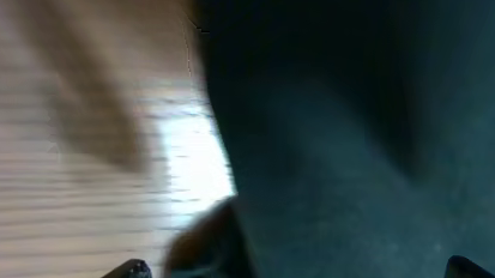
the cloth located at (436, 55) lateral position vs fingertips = 0.043m right
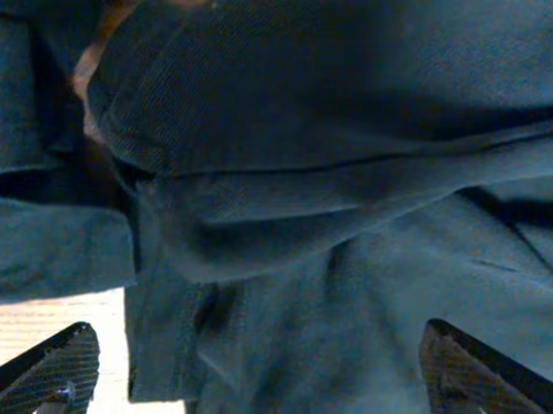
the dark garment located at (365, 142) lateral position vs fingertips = 0.036m right
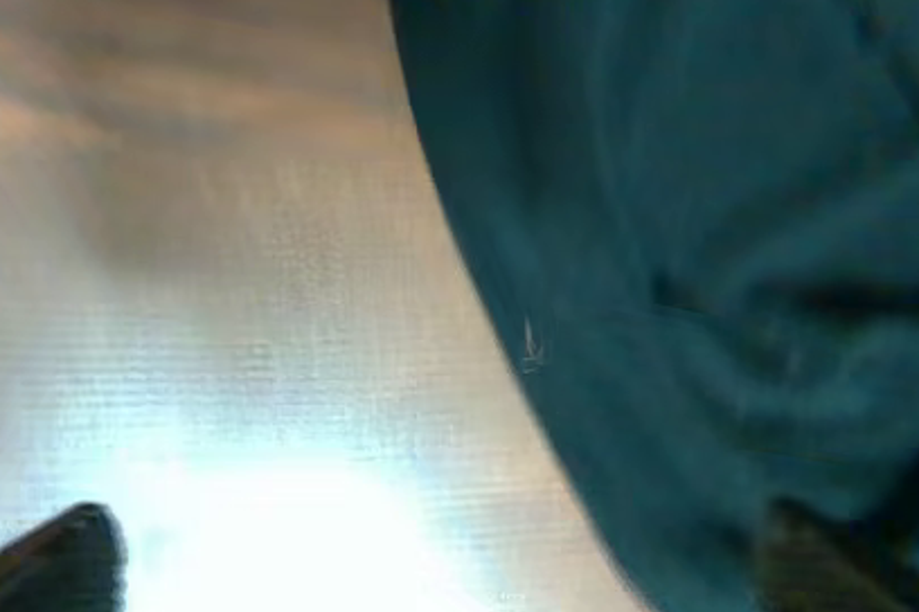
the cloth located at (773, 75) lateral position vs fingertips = 0.117m right
